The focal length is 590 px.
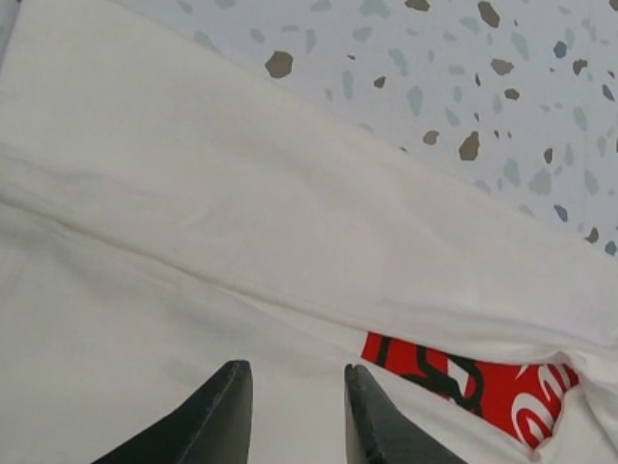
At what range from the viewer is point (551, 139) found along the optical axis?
0.428 m

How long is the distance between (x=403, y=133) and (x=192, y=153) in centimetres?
13.6

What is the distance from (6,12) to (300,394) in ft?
0.776

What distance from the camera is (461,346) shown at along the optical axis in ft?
1.191

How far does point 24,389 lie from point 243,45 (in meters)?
0.210

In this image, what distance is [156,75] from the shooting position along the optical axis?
31.0cm

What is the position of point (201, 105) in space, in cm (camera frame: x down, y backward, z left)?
(-6.7, -31.7, 5.7)

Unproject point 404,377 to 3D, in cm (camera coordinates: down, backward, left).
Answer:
(8.7, -34.2, -5.7)

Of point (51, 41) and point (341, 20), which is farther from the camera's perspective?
point (341, 20)

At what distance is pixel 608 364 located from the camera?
0.406 metres

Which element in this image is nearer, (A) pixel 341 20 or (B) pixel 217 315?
(B) pixel 217 315

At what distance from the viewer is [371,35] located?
0.373 metres

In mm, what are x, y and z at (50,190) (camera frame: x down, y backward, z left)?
(-19, -279, 121)

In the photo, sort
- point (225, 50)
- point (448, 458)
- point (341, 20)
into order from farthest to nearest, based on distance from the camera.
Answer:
point (341, 20)
point (225, 50)
point (448, 458)

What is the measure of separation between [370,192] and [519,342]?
0.145 m

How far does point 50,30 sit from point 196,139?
8.5 centimetres

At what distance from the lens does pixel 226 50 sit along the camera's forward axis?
1.081 ft

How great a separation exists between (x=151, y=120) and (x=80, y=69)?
4.0 centimetres

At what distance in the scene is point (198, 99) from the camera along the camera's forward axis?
31.8 centimetres

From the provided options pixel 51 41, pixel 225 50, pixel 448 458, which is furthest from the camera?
pixel 225 50

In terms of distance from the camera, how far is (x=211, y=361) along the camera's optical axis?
29.6 centimetres

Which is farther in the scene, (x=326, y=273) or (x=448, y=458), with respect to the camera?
(x=326, y=273)

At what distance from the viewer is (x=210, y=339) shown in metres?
0.298
